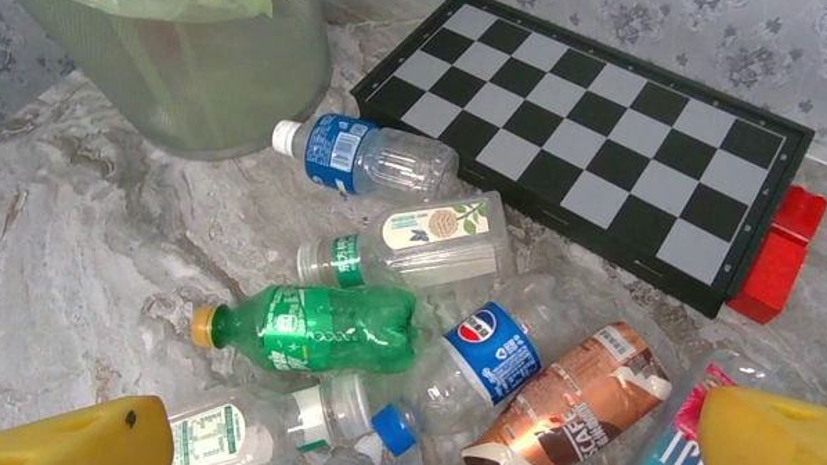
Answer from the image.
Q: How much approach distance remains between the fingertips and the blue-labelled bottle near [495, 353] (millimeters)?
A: Estimated 206 millimeters.
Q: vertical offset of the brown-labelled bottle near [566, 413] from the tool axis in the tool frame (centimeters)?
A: Move 17.6 centimeters down.
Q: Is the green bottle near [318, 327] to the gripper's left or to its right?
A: Hmm, left.
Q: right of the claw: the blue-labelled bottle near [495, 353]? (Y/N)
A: Y
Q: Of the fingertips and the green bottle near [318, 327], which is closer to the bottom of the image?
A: The fingertips are closer to the bottom edge than the green bottle near [318, 327].
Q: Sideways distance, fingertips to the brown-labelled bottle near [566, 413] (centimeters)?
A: From here, 8.3 centimeters to the right.
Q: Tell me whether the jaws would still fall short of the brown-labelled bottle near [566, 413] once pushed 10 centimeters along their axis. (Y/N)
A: Y
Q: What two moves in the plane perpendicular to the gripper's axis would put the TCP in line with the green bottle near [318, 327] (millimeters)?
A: The gripper should go 74 millimeters to the left and 152 millimeters down.
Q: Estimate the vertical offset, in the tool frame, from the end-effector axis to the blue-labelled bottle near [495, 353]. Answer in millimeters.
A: Move the gripper 157 millimeters down.
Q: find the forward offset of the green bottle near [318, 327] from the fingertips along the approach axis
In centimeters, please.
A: About 22.7 centimeters along the axis.
